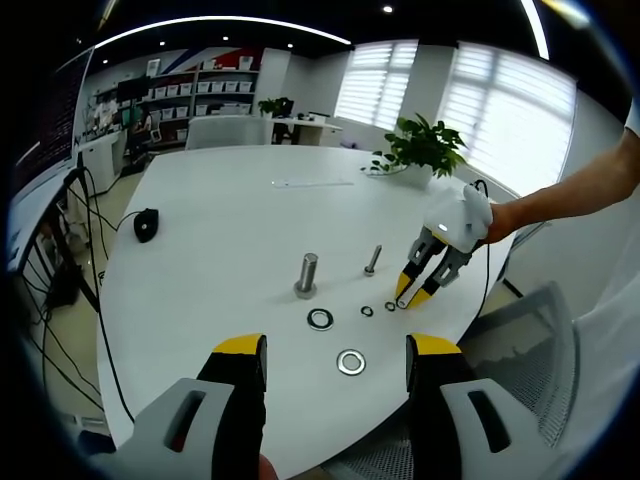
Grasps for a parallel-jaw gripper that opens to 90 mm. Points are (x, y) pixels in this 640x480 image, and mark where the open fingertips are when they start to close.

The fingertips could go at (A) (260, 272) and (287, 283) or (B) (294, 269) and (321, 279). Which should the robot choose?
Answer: B

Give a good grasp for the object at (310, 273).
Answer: [[288, 271], [326, 276]]

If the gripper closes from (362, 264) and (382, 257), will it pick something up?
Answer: Yes

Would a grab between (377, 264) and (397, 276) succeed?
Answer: No

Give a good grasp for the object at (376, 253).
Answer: [[364, 254], [382, 268]]

